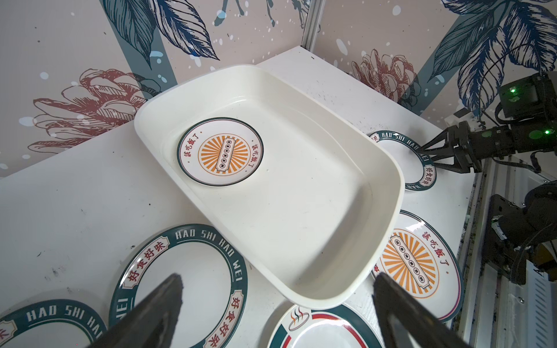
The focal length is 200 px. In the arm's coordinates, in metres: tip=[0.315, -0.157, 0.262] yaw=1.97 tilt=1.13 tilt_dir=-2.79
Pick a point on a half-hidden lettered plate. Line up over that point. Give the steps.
Half-hidden lettered plate: pixel (51, 313)
Going straight down, the gripper lands at: (256, 316)
Error right in the picture ≈ -0.263 m
Error up in the picture ≈ 0.002 m
Picture right, in the arm's axes = (cos(yaw), sin(yaw)) = (cos(1.97), sin(1.97)) = (-0.389, 0.921)
Picture up, in the arm's axes = (-sin(yaw), cos(yaw)) = (-0.921, -0.389)
Move = error right × picture right + error up × picture up = -0.263 × (-0.389, 0.921) + 0.002 × (-0.921, -0.389) = (0.100, -0.243) m
New position = tip + move = (0.315, -0.157) + (0.100, -0.243) = (0.415, -0.400) m
Distance to move = √(0.100² + (-0.243)²) = 0.263 m
Lined up to begin with (within 0.02 m)? 0.263 ≥ 0.02, so no
